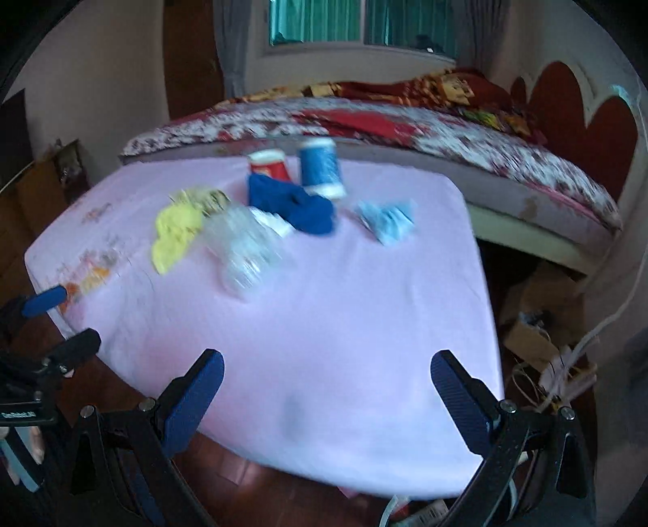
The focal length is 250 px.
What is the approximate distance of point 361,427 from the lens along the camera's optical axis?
0.15 m

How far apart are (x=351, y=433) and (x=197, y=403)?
0.370 ft

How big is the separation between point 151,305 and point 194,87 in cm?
256.4

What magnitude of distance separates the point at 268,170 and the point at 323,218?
106 millimetres

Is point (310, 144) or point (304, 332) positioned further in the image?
point (310, 144)

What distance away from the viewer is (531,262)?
717mm

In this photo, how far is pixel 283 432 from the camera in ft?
0.49

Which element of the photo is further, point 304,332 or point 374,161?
point 374,161

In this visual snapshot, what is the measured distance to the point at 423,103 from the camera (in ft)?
3.37

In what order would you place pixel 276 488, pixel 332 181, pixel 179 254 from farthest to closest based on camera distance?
pixel 276 488, pixel 332 181, pixel 179 254

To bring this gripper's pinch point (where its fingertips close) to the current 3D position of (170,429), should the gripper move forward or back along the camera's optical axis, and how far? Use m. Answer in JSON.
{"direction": "back", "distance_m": 0.072}

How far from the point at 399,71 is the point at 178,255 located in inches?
77.63

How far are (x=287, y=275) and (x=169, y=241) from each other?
168 mm

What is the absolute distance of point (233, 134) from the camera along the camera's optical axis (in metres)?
0.58

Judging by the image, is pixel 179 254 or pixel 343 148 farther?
pixel 343 148

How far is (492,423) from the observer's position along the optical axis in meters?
0.06

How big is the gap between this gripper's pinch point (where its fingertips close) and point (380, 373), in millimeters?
75

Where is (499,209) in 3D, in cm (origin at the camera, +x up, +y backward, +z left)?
(18.5, -52.2, -45.9)

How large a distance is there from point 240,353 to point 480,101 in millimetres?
1433

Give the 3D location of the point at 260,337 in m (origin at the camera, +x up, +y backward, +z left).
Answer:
(-0.050, -0.206, 0.057)

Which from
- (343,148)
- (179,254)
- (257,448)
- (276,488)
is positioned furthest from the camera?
(343,148)

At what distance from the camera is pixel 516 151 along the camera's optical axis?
458mm

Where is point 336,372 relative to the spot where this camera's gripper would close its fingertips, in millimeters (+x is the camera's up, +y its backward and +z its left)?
(-35, -54, -7)

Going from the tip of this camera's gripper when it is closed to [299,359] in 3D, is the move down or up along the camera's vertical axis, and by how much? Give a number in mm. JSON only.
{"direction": "down", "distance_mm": 27}

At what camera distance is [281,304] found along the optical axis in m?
0.23

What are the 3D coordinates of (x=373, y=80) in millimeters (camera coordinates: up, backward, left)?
(1499, -1415, -359)

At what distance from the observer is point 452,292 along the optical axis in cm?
23.6
